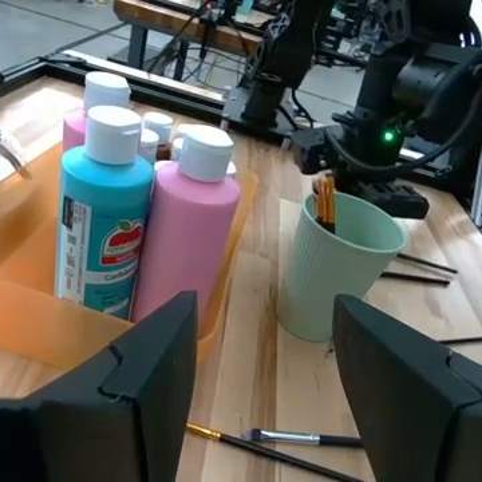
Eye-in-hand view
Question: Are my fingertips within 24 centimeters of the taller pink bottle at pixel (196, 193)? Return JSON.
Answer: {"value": true}

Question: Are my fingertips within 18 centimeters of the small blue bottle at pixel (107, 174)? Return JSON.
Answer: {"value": true}

